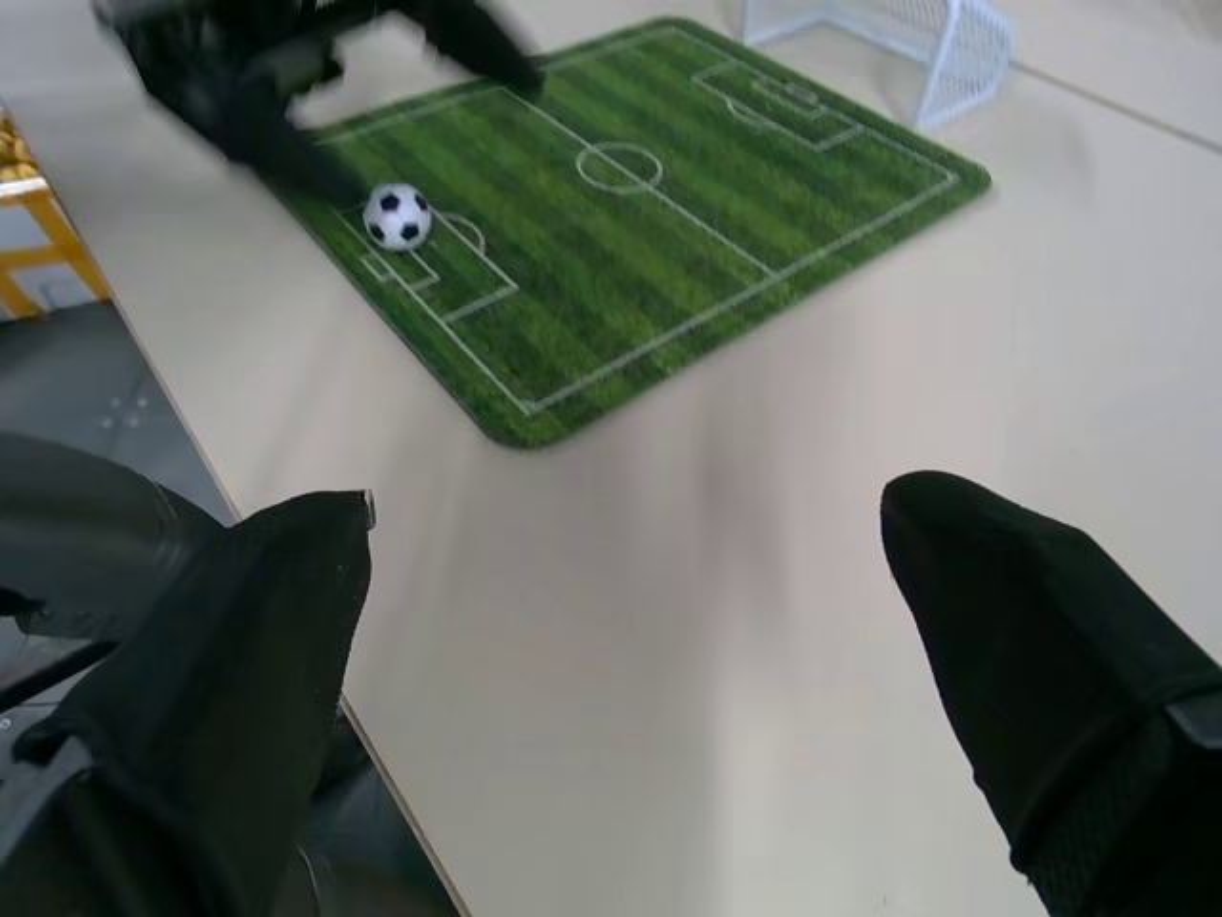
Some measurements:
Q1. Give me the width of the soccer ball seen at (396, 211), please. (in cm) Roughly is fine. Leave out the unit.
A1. 2

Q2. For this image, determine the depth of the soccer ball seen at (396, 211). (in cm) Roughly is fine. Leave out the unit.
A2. 26

